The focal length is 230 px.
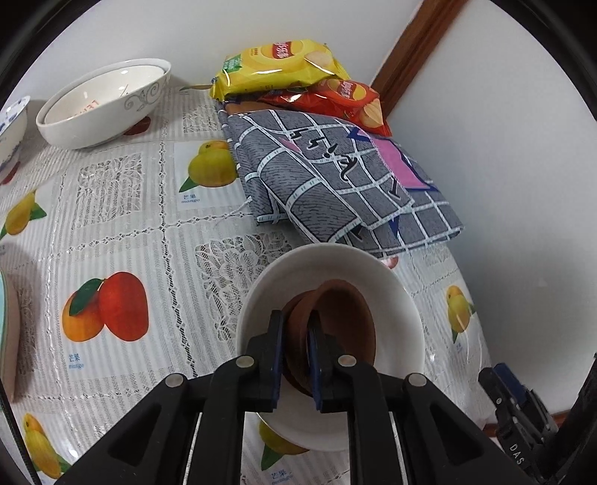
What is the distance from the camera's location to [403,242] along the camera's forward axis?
228 millimetres

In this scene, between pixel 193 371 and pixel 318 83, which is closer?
pixel 193 371

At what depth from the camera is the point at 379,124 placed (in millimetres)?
281

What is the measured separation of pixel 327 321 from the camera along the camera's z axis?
0.13m

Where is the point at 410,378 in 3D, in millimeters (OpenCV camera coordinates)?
(40, 41, 64)

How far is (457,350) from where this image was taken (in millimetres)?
215

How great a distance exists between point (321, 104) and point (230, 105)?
0.423ft

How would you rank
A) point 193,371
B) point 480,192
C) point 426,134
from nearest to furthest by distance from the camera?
1. point 193,371
2. point 480,192
3. point 426,134

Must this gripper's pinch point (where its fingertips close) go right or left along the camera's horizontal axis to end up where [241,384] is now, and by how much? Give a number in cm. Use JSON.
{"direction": "left", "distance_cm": 1.8}

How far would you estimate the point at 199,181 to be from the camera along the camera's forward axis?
19.9 centimetres

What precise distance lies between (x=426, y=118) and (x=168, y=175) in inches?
19.35

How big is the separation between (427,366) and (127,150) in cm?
39.8

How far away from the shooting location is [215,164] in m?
0.21

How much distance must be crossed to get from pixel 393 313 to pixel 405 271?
106 mm

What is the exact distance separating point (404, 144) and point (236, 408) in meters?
0.56

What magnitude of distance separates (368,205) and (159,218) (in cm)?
19.5

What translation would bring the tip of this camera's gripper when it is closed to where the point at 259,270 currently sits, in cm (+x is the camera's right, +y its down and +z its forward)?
(-2.8, -2.6, 4.9)

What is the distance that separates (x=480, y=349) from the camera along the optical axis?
229 mm

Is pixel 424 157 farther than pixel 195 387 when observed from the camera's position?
Yes

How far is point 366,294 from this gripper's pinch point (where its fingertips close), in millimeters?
56

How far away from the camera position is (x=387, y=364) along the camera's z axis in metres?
0.14

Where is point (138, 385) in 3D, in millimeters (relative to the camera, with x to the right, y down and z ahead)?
(-107, 86, 112)

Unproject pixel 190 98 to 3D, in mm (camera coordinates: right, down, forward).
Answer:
(-160, -246, 259)

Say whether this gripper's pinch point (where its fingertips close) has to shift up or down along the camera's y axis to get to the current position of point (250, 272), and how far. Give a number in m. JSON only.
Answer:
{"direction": "up", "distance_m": 0.025}

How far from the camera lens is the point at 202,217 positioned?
183 mm

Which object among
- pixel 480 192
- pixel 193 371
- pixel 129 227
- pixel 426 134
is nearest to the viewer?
pixel 193 371

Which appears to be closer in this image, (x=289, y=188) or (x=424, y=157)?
(x=289, y=188)
